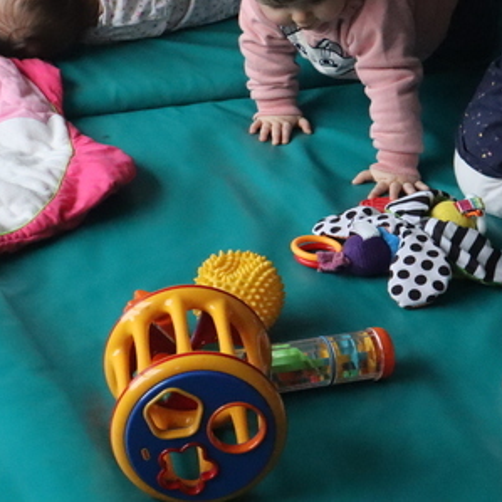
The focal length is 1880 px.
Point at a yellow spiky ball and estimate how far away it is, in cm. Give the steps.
Position in the image: (245, 281)
Opposite edges: (207, 261), (282, 303)
Span in pixels = √((282 − 207)² + (303 − 261)²) = 86 px
Actual span ≈ 7.8 cm
Distance from the camera = focal length × actual span / span in pixels = 1880 × 7.8 / 86 = 170.5 cm
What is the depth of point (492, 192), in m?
1.873
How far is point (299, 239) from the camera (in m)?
1.825
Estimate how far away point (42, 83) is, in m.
2.065
